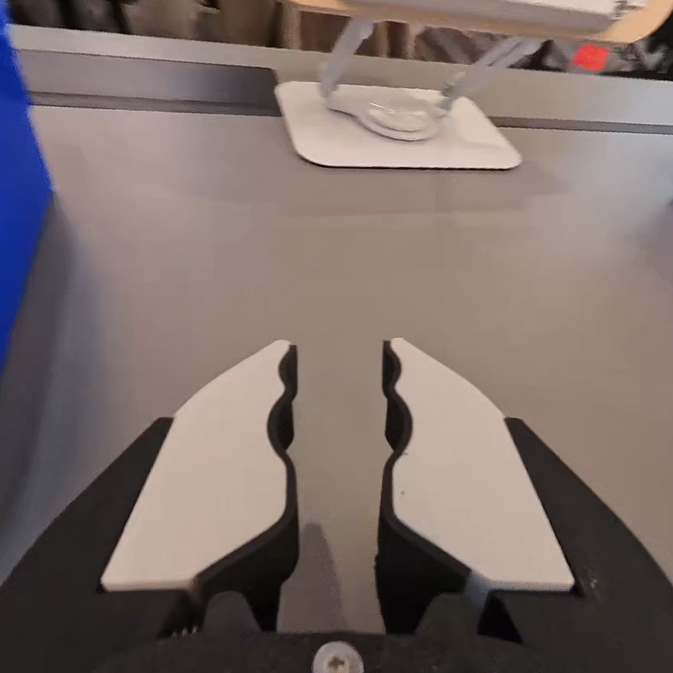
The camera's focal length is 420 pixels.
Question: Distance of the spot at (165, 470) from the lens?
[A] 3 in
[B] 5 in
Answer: A

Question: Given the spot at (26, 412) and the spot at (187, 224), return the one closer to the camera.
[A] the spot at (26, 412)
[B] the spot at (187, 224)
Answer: A

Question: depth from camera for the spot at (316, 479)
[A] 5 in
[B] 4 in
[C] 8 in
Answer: C

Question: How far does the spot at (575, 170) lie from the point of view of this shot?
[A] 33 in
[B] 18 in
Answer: B

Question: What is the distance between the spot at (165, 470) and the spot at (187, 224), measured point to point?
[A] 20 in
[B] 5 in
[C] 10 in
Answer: C

